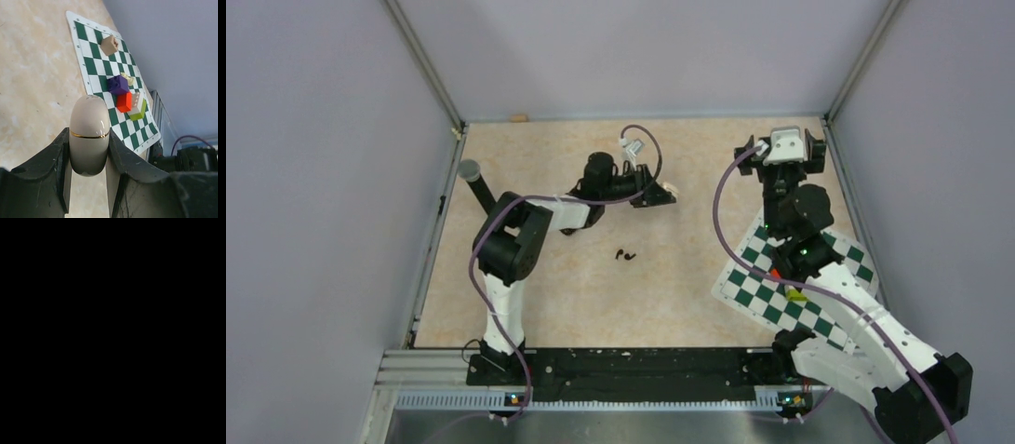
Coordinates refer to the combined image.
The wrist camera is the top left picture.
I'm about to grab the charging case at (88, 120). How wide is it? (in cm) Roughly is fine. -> 2 cm wide.
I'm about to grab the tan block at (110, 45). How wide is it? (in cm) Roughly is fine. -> 4 cm wide.
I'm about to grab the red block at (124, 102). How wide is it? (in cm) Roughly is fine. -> 4 cm wide.
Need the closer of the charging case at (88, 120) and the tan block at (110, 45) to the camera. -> Looks like the charging case.
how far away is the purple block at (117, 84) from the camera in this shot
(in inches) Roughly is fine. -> 16 in or so.
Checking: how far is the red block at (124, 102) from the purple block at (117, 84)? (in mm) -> It's about 48 mm.
